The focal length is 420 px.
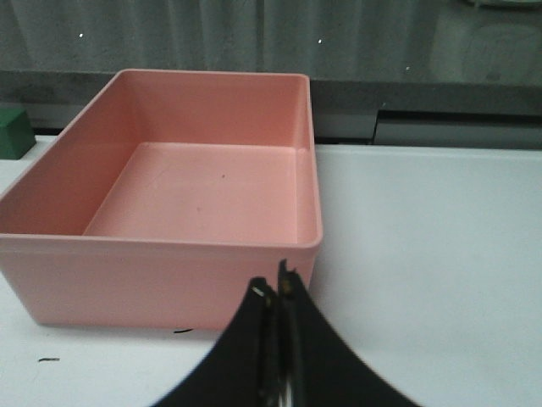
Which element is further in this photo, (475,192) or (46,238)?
(475,192)

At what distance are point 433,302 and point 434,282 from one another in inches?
0.93

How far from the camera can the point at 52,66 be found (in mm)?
543

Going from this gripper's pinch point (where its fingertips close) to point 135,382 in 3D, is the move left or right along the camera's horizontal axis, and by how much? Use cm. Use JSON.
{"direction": "left", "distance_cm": 9.8}

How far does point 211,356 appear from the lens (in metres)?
0.076

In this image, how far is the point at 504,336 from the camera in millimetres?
339

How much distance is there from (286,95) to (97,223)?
0.884ft

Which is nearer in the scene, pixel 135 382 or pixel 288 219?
pixel 135 382

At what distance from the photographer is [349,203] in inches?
18.80

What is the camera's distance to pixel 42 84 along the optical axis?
0.554 meters

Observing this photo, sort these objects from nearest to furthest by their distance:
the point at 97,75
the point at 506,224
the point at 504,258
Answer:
the point at 504,258
the point at 506,224
the point at 97,75

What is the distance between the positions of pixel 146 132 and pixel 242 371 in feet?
1.739

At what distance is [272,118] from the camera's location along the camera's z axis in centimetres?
54.5

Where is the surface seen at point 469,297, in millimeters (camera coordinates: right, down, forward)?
(178, 91, 371)

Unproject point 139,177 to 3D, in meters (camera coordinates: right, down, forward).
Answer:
(-0.156, -0.019, 0.504)

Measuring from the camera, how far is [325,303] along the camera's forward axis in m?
0.362

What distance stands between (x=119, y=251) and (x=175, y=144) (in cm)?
30.8

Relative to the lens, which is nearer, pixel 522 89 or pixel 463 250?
pixel 463 250

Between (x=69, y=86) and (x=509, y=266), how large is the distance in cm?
55.3

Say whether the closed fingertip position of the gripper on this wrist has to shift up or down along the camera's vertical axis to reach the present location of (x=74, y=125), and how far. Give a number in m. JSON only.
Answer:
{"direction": "up", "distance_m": 0.098}

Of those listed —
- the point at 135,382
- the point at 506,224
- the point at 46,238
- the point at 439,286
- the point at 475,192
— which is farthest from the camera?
the point at 475,192

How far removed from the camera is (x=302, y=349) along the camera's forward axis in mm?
77

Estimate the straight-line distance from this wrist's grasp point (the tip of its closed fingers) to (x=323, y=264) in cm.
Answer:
28.9

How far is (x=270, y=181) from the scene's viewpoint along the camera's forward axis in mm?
504

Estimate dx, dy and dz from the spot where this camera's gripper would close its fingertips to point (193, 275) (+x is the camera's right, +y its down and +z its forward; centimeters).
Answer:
(-5.5, 2.6, 17.6)

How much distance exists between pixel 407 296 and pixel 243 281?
0.161m

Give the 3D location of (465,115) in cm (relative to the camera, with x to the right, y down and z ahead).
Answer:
(26.7, -10.5, 56.9)
